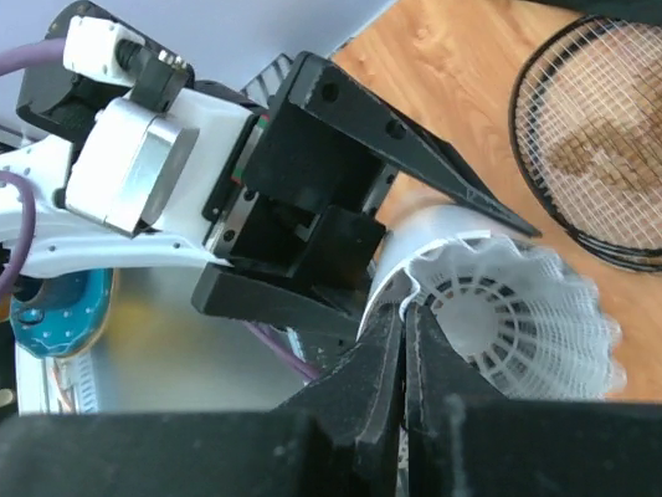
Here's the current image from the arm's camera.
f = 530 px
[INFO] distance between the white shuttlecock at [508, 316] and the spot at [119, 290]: 74.8 centimetres.
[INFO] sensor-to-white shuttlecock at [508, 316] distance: 15.9 centimetres.
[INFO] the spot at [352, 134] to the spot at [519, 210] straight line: 30.5 centimetres.
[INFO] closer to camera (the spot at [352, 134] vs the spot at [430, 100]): The spot at [352, 134].
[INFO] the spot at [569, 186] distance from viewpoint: 44.4 centimetres.
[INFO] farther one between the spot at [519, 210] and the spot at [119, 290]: The spot at [119, 290].
